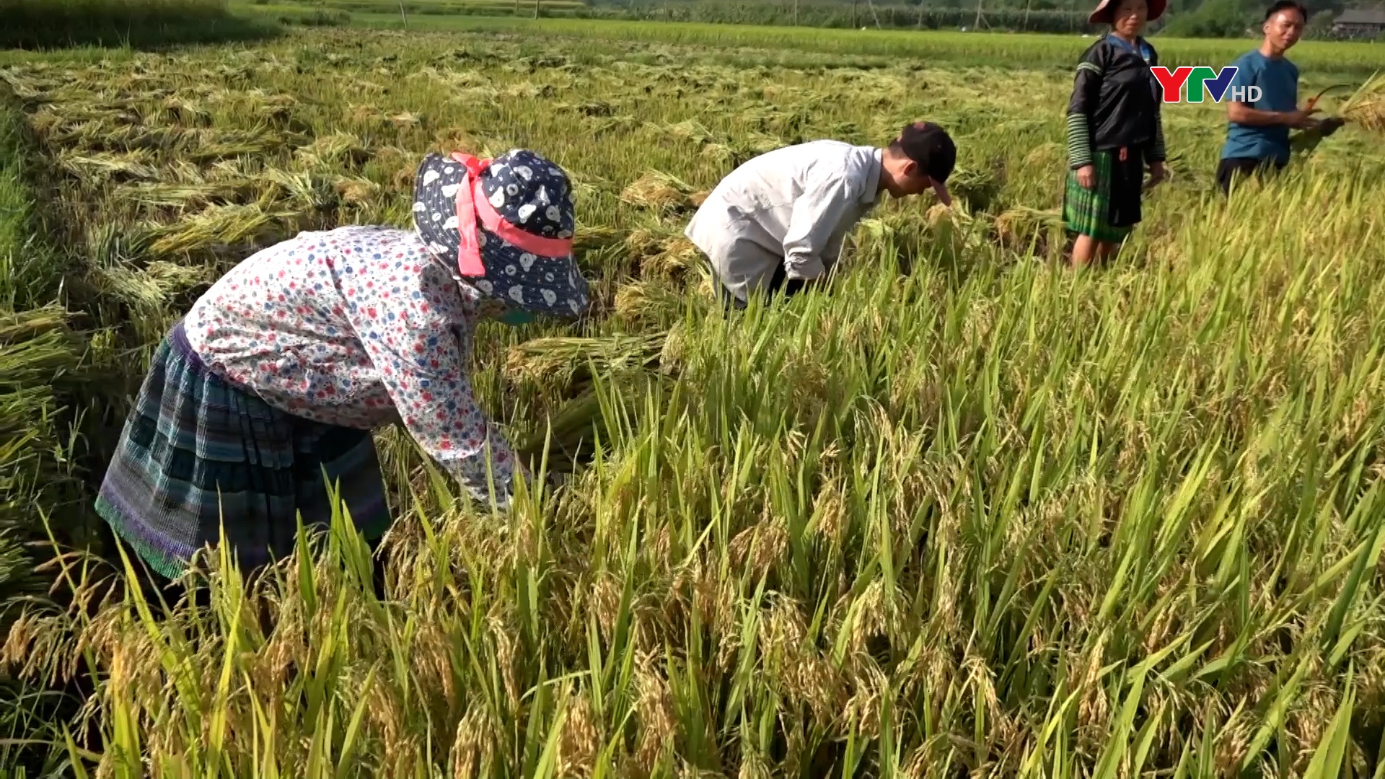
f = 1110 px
Would you say the floral patterned blouse at 358,342 sits under 1 m away from the camera? Yes or no?

No

how far away is the dark baseball cap at 931,153 from the wide-brimmed hat at 503,228
A rough figure will do.

The direct distance between the wide-brimmed hat at 503,228 and the dark baseball cap at 931,153 works out to 1.4 m.

how far away is the woman bending over in field at 338,366 from the camera in this shot
A rough figure will do.

Looking through the camera, the woman bending over in field at 338,366 is about 1.8 m away.

Tell me the distance between the camera and the dark trousers at 769,291. A rough figure will do.

Measured from the camera, the dark trousers at 769,291 are 3.3 m away.

does the wide-brimmed hat at 503,228 sit further than 2 m away from the lens
Yes or no?

No

